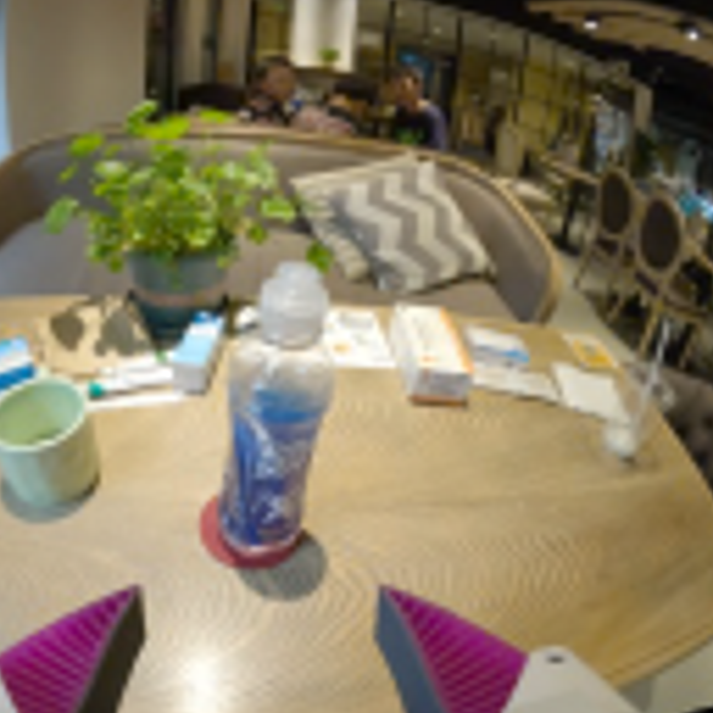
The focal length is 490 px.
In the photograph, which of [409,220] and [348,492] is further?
[409,220]

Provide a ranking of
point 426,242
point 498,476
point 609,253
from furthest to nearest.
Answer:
point 609,253 > point 426,242 > point 498,476

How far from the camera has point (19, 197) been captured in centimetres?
124.7

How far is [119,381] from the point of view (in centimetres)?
51.0

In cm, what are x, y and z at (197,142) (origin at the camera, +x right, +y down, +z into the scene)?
(-46.5, -68.9, 137.0)

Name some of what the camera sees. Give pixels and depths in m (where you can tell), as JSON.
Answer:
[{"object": "leafy green potted plant", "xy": [181, 192], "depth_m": 0.512}, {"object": "small red coaster", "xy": [220, 537], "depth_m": 0.376}, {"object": "pale wooden table", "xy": [476, 515], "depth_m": 0.457}, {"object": "pale green ceramic mug", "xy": [47, 442]}, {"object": "pale cap", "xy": [292, 303], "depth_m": 0.260}]

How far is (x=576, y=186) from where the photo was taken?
4232 millimetres

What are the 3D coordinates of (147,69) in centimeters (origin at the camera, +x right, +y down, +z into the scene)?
(-147.5, -230.2, 304.8)

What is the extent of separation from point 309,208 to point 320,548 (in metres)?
1.137

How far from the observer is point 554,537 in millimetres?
446

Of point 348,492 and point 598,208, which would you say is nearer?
point 348,492

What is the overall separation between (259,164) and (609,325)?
2776mm

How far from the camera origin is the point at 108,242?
51.6 cm

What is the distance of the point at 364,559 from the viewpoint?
39.2 cm

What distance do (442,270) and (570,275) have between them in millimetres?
2485

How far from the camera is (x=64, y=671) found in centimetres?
7.5

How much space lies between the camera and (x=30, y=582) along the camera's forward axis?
29.3 centimetres

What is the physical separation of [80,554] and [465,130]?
6.669 metres
